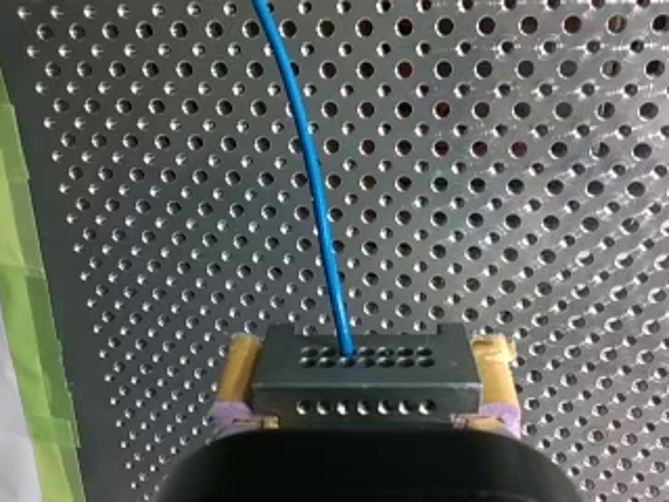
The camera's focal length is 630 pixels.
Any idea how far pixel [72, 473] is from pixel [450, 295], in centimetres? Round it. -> 34
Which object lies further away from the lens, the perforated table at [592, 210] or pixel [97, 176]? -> pixel [97, 176]
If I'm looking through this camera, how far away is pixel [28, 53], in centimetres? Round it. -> 37
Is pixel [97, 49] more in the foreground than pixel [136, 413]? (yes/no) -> yes
